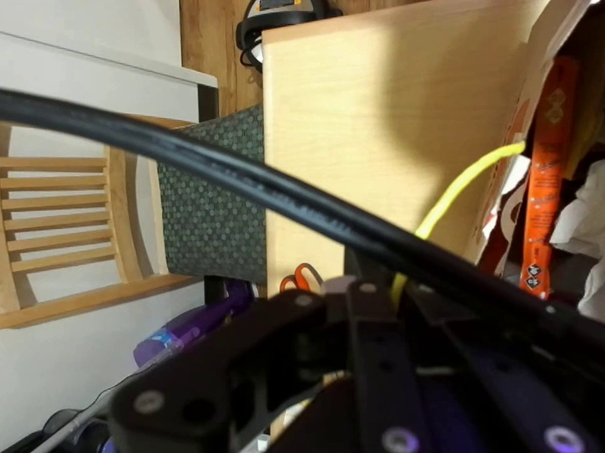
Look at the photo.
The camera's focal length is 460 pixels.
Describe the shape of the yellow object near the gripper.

Long, thin and curved

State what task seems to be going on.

A gripper seems to be handling a thin yellow object beside an open container on a table.

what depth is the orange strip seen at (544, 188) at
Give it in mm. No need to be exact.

390

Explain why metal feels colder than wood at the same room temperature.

Metal conducts heat away from your skin faster than wood does.

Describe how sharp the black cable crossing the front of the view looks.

Slightly blurry

